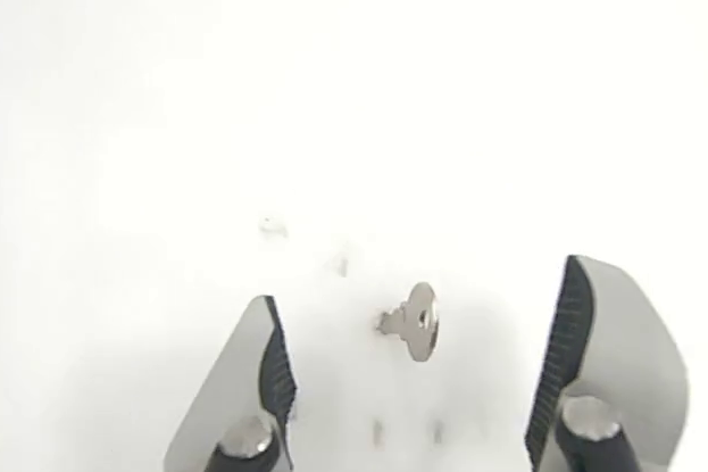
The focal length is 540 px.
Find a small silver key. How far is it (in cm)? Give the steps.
Location: (418, 321)
Edge pixels: (401, 340), (436, 297)
Apparent size = sqrt((436 - 401)^2 + (340 - 297)^2) = 55 px
Physical size ≈ 1.6 cm
Depth = focal length * physical size / apparent size = 540 * 1.6 / 55 = 15.7 cm
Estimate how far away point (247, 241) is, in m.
0.16
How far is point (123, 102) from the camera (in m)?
0.16
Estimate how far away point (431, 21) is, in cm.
17.4
